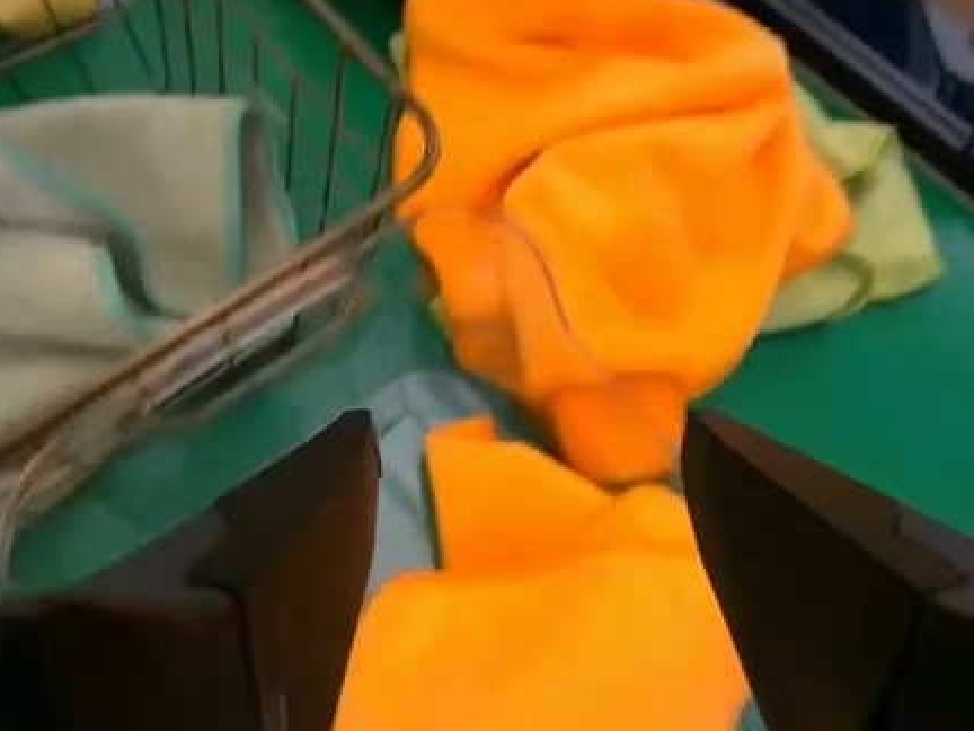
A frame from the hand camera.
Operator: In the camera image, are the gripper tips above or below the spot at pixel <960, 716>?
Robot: Above.
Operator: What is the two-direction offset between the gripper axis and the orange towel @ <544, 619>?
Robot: 10 mm to the right, 89 mm down.
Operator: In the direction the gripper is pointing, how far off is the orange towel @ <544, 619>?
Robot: 62 mm.
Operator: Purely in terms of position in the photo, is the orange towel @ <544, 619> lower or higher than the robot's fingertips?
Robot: Lower.
